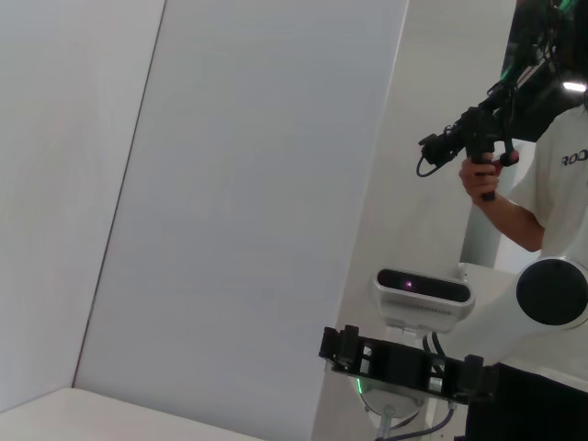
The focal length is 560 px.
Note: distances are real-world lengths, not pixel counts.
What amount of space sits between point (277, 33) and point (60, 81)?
1.259 ft

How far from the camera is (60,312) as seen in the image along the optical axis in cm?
83.1

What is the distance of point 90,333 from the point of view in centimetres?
92.3

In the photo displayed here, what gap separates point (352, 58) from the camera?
93.6cm

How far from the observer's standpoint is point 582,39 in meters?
1.281

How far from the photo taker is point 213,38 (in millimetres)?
951

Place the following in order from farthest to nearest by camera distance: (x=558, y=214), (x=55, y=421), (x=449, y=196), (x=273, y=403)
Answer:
(x=449, y=196)
(x=558, y=214)
(x=273, y=403)
(x=55, y=421)

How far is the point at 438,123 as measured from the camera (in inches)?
81.53

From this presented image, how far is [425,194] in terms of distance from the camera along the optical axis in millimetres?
2017

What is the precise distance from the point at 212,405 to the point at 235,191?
1.145 ft

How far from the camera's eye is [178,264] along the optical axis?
0.923 m

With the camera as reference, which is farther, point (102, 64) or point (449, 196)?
point (449, 196)

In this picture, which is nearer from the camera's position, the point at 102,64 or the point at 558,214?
the point at 102,64

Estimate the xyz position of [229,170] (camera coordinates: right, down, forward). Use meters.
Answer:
(-0.098, -0.088, 0.929)

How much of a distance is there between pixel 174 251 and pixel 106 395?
0.849 ft

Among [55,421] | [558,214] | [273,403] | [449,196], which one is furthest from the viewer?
[449,196]

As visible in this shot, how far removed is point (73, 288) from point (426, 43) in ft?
5.669

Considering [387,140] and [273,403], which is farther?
[387,140]

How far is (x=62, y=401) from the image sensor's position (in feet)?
2.793

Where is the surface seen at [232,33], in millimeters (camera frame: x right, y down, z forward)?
(-93, -321, 951)

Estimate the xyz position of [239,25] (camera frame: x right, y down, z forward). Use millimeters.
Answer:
(-82, -335, 952)

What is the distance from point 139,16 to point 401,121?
1.384 meters

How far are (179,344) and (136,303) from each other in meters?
0.097
